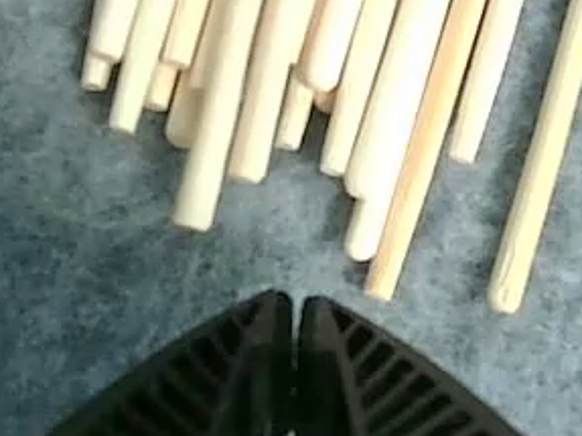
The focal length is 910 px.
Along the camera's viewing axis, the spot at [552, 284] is 15.2 cm out.
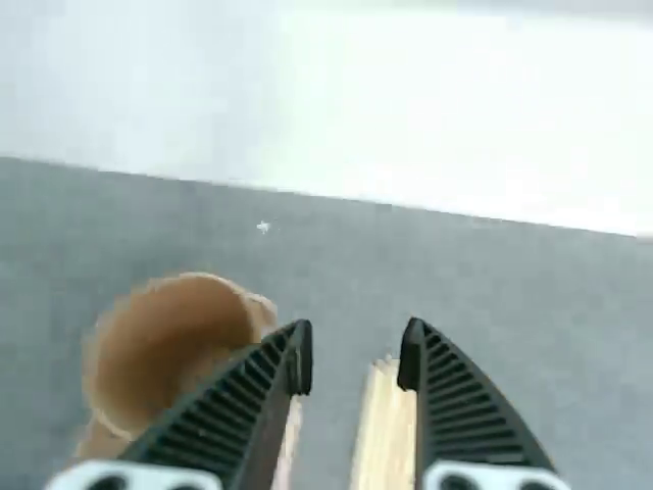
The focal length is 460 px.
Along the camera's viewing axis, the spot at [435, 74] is 34.7 cm out.
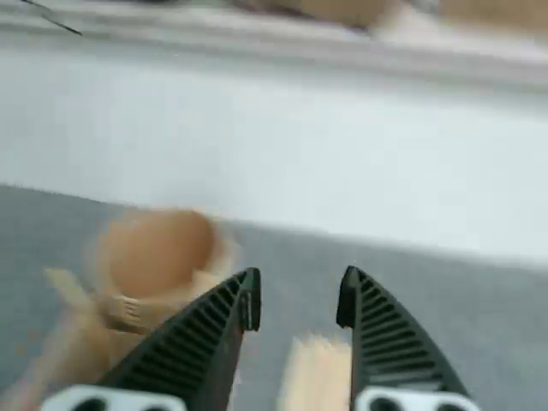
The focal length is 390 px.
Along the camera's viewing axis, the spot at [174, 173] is 50.3 cm out.
